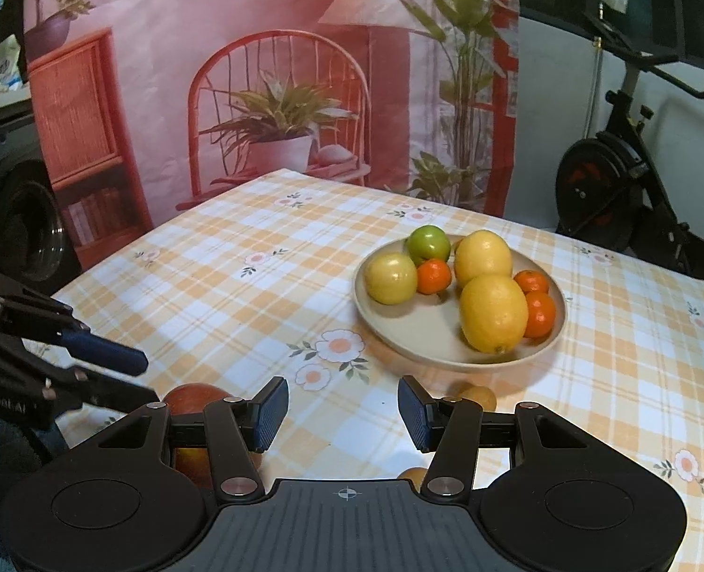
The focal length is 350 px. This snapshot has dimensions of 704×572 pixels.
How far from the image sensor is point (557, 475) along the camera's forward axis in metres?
0.051

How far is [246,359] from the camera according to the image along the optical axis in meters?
0.270

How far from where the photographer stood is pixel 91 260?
2.084 ft

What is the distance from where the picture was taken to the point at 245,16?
0.521m

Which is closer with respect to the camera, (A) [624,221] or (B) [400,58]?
(B) [400,58]

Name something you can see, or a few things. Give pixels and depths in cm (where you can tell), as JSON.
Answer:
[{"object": "printed backdrop", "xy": [275, 90], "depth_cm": 63.7}, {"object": "beige plate", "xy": [407, 323], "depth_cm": 29.4}, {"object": "yellow apple", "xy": [390, 278], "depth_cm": 29.3}, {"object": "green apple", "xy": [428, 244], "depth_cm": 33.3}, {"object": "small fruit", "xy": [477, 396]}]

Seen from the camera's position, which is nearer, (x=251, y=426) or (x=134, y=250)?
(x=251, y=426)

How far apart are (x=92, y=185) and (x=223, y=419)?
738 millimetres

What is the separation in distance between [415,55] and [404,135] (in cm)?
21.2

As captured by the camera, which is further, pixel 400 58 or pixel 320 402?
pixel 400 58

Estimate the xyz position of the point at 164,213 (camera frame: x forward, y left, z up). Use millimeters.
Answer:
(677, 406, 162)

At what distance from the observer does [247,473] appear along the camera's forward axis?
5.8 cm

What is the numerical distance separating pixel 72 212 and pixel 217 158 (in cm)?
34.7

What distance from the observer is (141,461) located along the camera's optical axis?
2.19 inches

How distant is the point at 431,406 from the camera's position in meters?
0.102

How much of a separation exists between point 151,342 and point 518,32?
1128mm

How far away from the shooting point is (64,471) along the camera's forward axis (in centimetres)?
4.5

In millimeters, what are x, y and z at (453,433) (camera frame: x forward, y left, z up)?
(77, -25, -35)
